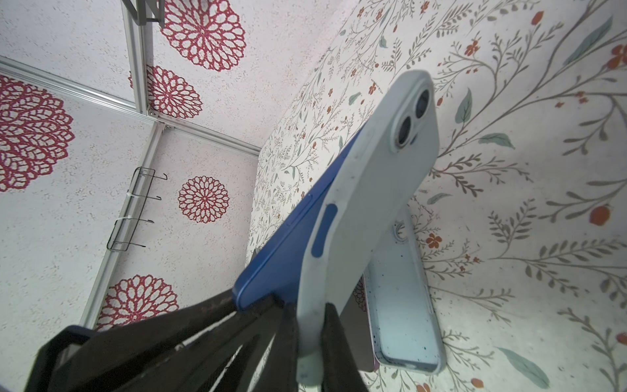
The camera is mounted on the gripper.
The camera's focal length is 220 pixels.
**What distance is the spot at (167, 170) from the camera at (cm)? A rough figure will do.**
77 cm

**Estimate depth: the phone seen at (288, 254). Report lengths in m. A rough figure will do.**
0.10 m

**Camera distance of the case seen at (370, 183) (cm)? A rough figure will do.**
10 cm

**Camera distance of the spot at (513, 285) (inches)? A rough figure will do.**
6 in

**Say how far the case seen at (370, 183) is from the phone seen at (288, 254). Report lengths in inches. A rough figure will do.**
2 in

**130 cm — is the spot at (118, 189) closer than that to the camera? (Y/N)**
Y

